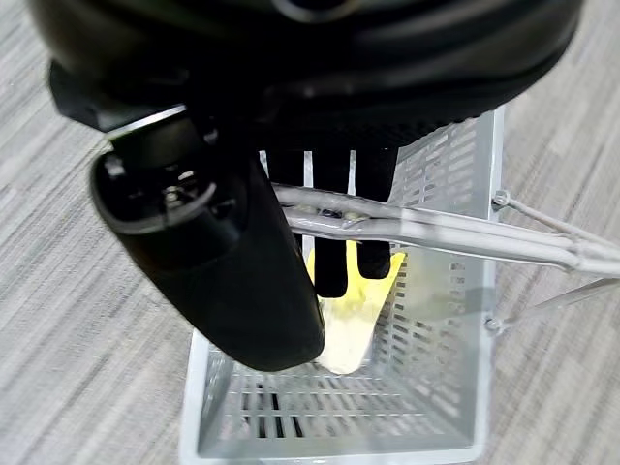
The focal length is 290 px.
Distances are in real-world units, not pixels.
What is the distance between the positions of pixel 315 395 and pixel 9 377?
68.8cm

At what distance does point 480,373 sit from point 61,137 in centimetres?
95.5

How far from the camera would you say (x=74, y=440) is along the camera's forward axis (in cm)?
54.7

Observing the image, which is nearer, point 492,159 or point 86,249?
point 492,159

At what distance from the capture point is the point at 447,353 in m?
0.266

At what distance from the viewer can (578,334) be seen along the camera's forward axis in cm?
59.7

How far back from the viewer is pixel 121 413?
55.9 cm

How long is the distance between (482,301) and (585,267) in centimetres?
14.0

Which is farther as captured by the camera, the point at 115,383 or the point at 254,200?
the point at 115,383

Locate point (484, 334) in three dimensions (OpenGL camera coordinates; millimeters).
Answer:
(140, -74, -234)

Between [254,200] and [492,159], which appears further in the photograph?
[492,159]

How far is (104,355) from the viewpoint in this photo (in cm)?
58.6

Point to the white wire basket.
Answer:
[441, 233]

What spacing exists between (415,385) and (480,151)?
0.226m

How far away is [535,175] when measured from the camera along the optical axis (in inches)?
26.98

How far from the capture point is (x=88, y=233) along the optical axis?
650 millimetres

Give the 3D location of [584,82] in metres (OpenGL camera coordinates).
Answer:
(0.707, 0.407, -0.742)

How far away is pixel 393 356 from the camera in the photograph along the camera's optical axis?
338mm
